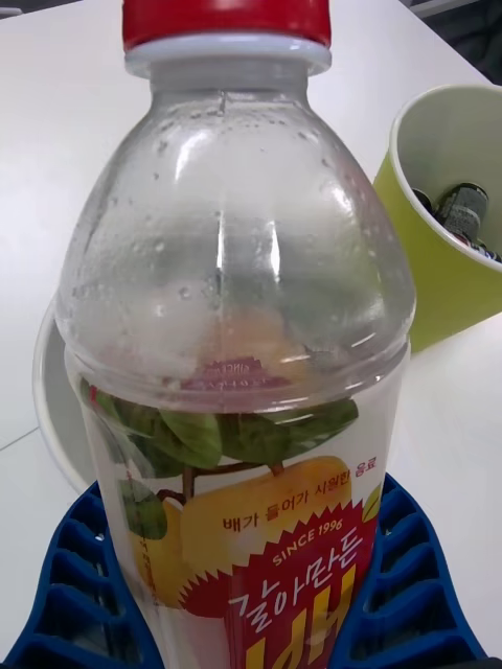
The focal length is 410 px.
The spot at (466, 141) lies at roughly 16.1 inches from the camera.
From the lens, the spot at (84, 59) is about 24.3 inches away.
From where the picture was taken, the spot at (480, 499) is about 17.9 inches away.
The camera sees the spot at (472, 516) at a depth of 17.5 inches.
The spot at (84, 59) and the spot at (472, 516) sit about 31.9 inches from each other.
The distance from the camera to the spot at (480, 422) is 19.3 inches.
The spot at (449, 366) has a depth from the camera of 20.2 inches.
